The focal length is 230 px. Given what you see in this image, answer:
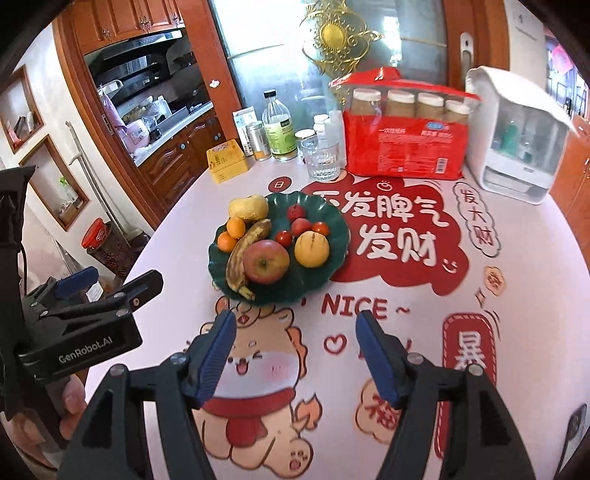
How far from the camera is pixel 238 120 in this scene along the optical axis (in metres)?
0.573

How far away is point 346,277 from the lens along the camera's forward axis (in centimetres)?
33.3

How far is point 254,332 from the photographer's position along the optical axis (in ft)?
1.004

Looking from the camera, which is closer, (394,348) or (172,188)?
(394,348)

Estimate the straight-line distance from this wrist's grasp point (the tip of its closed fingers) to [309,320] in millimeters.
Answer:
184

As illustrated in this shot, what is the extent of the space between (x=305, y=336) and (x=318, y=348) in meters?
0.024

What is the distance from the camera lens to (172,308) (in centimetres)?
35.7

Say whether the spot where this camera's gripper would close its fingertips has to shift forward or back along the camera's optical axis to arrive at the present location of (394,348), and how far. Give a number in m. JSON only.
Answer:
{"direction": "back", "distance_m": 0.042}

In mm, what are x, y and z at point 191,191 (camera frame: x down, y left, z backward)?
(-183, 305, -593)

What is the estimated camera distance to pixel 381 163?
43.1 cm

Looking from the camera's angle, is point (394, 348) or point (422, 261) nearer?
point (394, 348)

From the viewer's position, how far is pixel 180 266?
0.416 meters

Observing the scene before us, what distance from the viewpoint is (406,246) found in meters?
0.346

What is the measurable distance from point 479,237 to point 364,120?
1.028ft

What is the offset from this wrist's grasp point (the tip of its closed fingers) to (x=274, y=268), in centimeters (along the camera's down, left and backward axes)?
(-1.6, 3.1, -18.1)

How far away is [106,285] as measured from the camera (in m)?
1.051

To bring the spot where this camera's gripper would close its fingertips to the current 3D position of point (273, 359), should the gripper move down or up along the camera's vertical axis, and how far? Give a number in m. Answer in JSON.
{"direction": "down", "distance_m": 0.104}

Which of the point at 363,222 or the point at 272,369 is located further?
the point at 363,222

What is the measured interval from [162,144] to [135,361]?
4.508 ft

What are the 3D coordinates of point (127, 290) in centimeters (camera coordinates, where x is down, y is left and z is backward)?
(2.3, 10.8, -11.3)

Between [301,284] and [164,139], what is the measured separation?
1.437m

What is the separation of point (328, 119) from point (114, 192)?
1344 mm

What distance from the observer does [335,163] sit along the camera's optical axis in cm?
46.3

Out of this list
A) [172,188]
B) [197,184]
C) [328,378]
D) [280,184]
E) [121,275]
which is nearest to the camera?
[328,378]

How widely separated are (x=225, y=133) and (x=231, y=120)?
57 mm

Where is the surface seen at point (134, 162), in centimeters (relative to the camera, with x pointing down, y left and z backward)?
(-50.4, 88.7, -92.7)

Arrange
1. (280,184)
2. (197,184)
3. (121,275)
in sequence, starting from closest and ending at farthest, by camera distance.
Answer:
(280,184)
(197,184)
(121,275)
